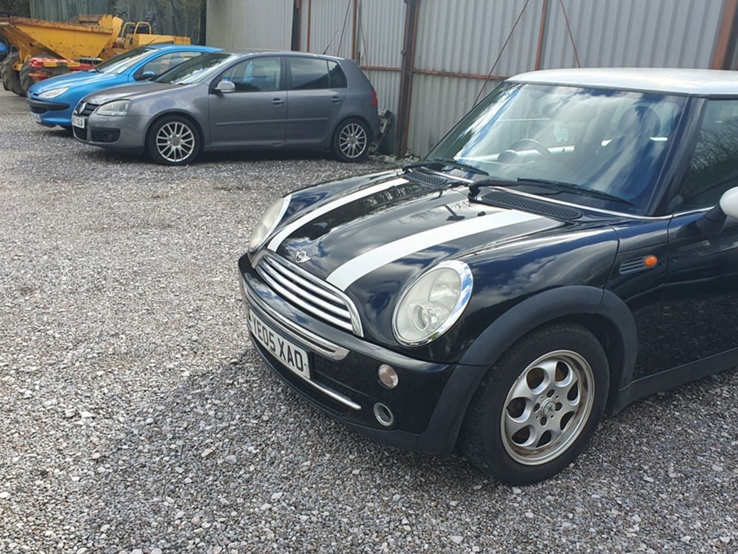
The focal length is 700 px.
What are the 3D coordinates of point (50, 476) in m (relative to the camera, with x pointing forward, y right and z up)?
(2.82, -1.27, -0.80)

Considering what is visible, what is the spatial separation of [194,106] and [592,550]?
25.5 ft

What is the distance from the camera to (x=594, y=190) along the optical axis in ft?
9.92

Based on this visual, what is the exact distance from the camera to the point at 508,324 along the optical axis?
7.84 ft

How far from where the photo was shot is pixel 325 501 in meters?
2.64

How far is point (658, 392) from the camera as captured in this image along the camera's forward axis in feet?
10.1

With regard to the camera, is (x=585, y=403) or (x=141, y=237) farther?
(x=141, y=237)

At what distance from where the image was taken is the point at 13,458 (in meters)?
2.94

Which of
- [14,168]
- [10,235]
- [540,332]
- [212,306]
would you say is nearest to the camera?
[540,332]

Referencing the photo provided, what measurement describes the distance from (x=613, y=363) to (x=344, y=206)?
4.47 feet

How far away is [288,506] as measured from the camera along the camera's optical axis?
8.58ft

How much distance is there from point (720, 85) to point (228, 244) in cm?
390

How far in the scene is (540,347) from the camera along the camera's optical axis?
250 cm

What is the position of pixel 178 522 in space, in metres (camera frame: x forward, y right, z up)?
(2.54, -0.69, -0.88)

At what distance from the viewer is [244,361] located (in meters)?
3.73

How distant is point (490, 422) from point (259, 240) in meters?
1.43

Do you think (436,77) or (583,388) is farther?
(436,77)

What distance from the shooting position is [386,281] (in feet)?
8.38

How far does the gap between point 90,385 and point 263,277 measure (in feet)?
3.74

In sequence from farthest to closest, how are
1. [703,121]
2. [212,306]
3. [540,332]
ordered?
1. [212,306]
2. [703,121]
3. [540,332]

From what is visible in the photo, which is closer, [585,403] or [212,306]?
[585,403]

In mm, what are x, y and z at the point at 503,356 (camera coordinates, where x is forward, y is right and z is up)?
(2455, 475, -281)

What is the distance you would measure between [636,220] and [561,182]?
18.1 inches
